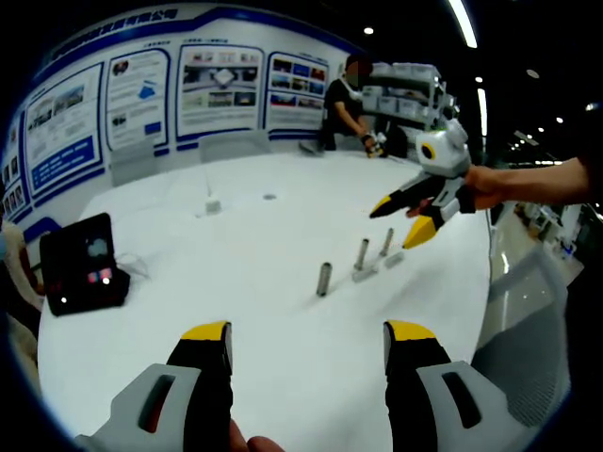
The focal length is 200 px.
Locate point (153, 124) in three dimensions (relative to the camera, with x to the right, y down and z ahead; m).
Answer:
(-1.451, -1.016, 1.298)

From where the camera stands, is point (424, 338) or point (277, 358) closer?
point (424, 338)

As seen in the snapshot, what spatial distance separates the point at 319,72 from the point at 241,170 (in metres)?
2.35

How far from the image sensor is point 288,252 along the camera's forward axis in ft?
1.18

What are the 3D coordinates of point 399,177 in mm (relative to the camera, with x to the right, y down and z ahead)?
(506, -284, 953)

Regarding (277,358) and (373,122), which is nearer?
(277,358)

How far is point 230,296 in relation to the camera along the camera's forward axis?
0.26 m

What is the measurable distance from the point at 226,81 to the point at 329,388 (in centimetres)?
234.8

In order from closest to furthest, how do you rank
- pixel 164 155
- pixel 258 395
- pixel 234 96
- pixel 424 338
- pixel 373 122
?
pixel 424 338 < pixel 258 395 < pixel 164 155 < pixel 234 96 < pixel 373 122

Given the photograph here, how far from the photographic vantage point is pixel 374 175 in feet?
2.97

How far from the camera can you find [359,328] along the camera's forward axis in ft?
0.77

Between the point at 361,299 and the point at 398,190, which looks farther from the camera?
the point at 398,190

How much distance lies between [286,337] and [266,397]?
0.08 meters

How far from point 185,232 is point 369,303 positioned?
389mm

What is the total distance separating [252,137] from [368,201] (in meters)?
0.81

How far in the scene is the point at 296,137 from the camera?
2470 millimetres

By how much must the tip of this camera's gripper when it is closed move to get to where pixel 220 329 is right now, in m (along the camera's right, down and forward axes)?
(-0.048, -0.006, -0.025)

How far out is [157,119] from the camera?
130.1cm

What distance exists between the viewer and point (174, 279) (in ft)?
0.88

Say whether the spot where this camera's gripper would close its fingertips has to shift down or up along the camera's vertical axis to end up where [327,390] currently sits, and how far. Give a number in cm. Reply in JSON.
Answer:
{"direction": "down", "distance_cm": 11.1}

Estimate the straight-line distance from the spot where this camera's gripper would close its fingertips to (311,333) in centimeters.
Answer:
13.0

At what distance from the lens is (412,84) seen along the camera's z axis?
176.7 cm

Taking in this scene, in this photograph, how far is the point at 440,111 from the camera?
200.4 cm

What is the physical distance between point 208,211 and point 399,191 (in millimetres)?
411

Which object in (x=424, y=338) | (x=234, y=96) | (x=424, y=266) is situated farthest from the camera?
(x=234, y=96)

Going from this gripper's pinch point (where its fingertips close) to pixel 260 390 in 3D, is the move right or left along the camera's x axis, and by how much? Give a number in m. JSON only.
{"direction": "left", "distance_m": 0.050}

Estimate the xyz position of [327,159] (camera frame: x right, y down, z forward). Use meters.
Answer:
(0.131, -0.412, 1.103)
